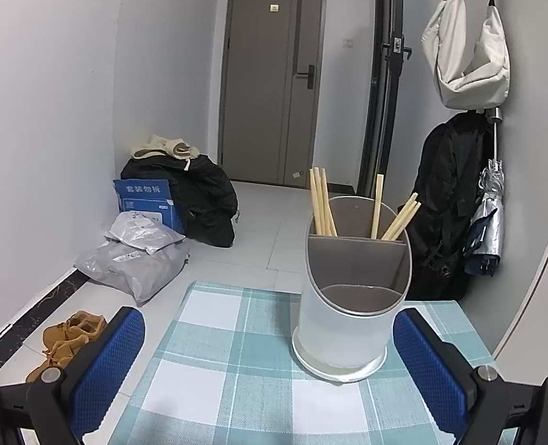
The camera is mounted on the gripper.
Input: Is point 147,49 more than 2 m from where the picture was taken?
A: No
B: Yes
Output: A: No
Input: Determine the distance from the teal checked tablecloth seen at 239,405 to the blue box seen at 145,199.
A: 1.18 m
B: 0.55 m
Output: A: 1.18 m
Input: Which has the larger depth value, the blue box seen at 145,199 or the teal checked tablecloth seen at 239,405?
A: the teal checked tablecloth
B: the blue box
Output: B: the blue box
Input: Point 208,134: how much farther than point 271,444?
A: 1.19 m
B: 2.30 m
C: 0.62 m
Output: B: 2.30 m
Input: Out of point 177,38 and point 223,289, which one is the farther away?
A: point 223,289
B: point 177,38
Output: B: point 177,38
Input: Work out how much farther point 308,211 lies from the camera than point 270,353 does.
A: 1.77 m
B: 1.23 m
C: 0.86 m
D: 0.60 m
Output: A: 1.77 m
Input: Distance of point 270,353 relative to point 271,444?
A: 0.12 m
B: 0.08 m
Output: A: 0.12 m
